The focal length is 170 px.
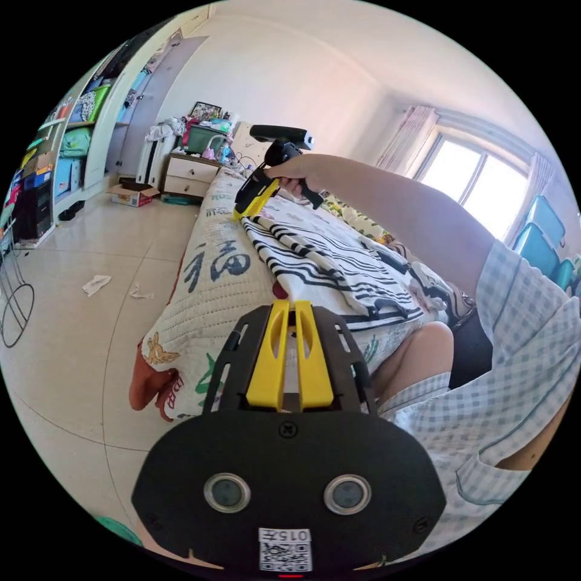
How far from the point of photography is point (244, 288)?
7.26 inches

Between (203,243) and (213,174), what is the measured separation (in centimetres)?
165.3

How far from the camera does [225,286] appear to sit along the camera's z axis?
18.3cm

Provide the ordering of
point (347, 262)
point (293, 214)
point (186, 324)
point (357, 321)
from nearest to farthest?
1. point (186, 324)
2. point (357, 321)
3. point (347, 262)
4. point (293, 214)

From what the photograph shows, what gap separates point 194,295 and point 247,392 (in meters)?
0.152

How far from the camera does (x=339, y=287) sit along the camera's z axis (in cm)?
27.6

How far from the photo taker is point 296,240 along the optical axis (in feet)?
1.053

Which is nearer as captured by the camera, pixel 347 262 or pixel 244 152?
pixel 347 262

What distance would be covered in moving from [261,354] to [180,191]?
196.9 cm

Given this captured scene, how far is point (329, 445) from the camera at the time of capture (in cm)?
4.0

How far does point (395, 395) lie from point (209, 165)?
2.074m

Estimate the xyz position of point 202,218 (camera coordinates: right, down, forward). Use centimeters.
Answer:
(-21.6, -18.4, 34.4)

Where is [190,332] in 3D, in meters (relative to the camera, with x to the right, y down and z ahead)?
(-0.114, 0.040, 0.167)

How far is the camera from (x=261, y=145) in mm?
1576

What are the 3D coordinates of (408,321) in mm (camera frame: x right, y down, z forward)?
(349, 76, 445)

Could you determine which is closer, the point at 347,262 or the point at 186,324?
the point at 186,324

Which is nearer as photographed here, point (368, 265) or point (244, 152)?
point (368, 265)

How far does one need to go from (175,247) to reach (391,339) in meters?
1.211

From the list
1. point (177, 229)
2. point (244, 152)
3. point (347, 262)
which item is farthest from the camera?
point (244, 152)

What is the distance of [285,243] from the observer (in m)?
0.306

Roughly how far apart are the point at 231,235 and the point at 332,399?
0.281m

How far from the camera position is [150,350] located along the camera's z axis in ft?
0.570

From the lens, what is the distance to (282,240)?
30.7cm
